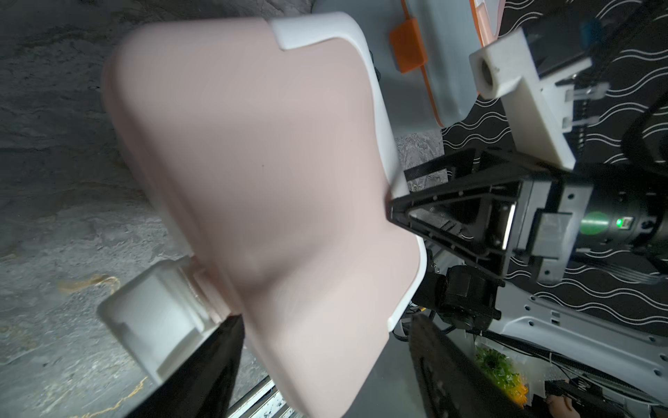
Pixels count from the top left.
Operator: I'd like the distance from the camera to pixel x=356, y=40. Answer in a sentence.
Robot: Measured from the camera, pixel x=356, y=40 is 14.4 centimetres away.
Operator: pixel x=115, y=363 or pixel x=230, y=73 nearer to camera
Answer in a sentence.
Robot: Of pixel x=115, y=363 and pixel x=230, y=73, the shallower in depth is pixel x=230, y=73.
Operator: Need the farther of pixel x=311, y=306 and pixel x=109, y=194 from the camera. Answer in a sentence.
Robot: Looking at pixel x=311, y=306 and pixel x=109, y=194, the one further back is pixel x=109, y=194.
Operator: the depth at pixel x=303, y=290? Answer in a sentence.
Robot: The camera sees pixel x=303, y=290 at a depth of 12.5 centimetres.
